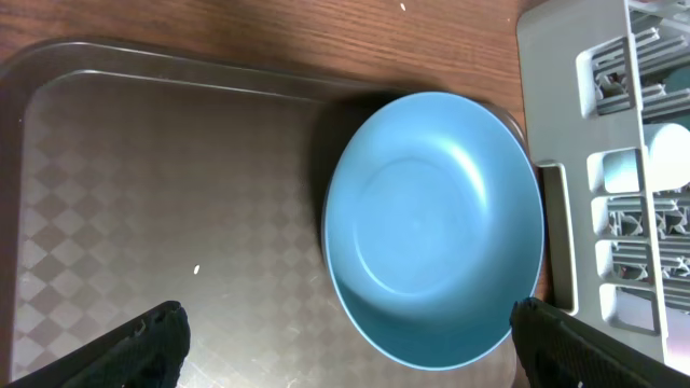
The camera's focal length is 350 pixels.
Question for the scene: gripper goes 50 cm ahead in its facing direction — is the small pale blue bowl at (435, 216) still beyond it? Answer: no
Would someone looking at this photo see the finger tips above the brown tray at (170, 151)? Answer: no
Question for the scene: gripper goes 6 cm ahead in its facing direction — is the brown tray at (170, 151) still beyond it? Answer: yes
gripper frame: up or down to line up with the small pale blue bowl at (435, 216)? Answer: down
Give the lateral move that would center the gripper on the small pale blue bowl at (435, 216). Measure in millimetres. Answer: 77 mm to the right
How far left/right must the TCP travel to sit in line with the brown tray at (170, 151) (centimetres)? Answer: 11.5 cm to the left
